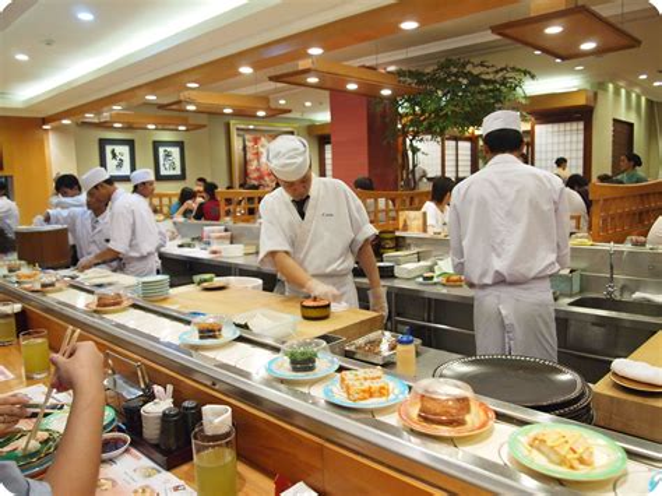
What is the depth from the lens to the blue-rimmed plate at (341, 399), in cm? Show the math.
Edge pixels: (321, 391), (408, 393)
Actual size parallel to the image plane ≈ 20.3 cm
Apparent size = √((408 − 321)² + (393 − 391)²) = 87 px
Focal length ≈ 540 px
Depth = focal length × actual size / apparent size = 540 × 20.3 / 87 = 126.0 cm
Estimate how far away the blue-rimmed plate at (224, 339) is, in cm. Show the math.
Edge pixels: (178, 339), (239, 332)
Actual size parallel to the image plane ≈ 20.3 cm
Apparent size = √((239 − 178)² + (339 − 332)²) = 61 px
Depth = focal length × actual size / apparent size = 540 × 20.3 / 61 = 179.7 cm
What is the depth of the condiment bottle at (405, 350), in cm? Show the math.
Edge pixels: (407, 330), (407, 376)
Actual size parallel to the image plane ≈ 14.3 cm
Apparent size = 376 − 330 = 46 px
Depth = focal length × actual size / apparent size = 540 × 14.3 / 46 = 167.9 cm
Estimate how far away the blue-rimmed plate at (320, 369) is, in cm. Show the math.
Edge pixels: (265, 367), (339, 367)
Actual size parallel to the image plane ≈ 19.9 cm
Apparent size = 339 − 265 = 74 px
Depth = focal length × actual size / apparent size = 540 × 19.9 / 74 = 145.2 cm
